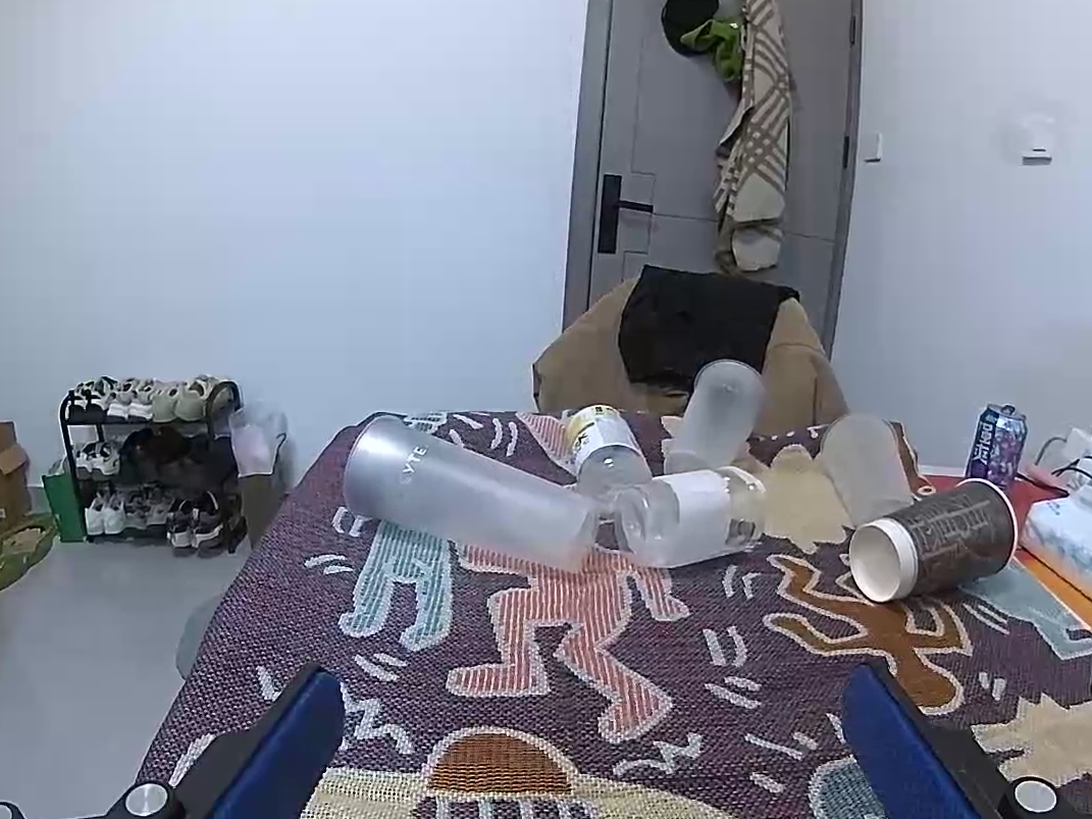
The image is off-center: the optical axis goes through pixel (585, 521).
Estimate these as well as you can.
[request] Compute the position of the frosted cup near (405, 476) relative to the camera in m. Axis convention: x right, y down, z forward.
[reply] (-0.136, -0.011, 0.452)
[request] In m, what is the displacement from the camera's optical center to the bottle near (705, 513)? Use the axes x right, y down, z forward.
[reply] (0.084, 0.015, 0.451)
